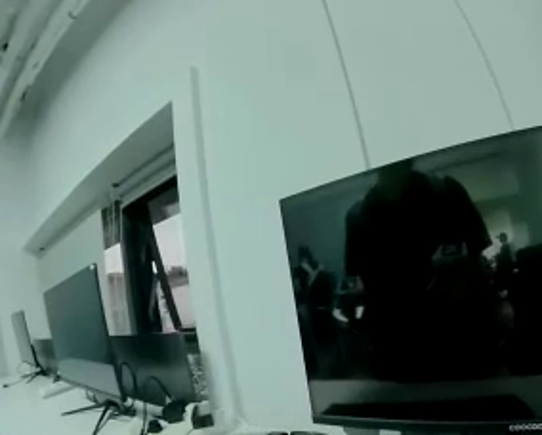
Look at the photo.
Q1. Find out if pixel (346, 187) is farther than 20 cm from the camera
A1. yes

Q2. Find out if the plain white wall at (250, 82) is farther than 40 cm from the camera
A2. yes

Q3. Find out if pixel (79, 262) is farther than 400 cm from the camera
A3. no

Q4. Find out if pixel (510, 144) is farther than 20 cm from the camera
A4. yes

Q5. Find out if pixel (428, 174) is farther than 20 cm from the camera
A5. yes

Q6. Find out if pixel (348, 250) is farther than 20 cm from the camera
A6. yes

